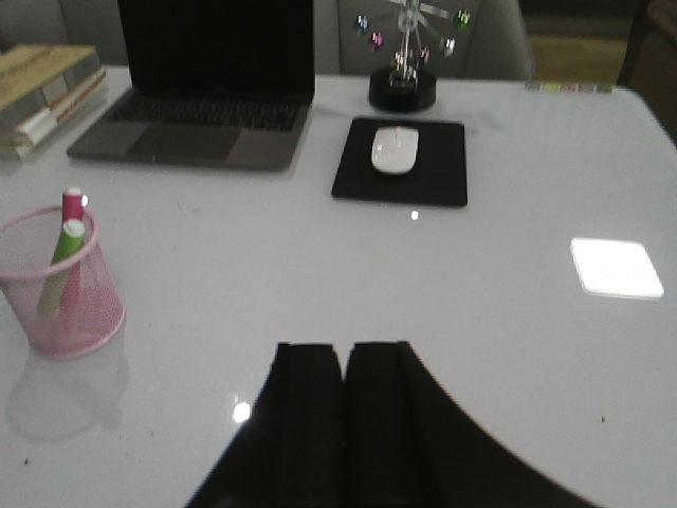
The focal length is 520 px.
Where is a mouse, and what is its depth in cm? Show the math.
Location: (396, 143)
Edge pixels: (371, 150), (417, 150)
Size in the image = 417 - 371 = 46 px
Physical size ~ 5.8 cm
Depth = focal length * physical size / size in the image = 520 * 5.8 / 46 = 65.6 cm
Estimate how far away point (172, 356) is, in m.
0.453
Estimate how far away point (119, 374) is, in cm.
44.0
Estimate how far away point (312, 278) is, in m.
0.526
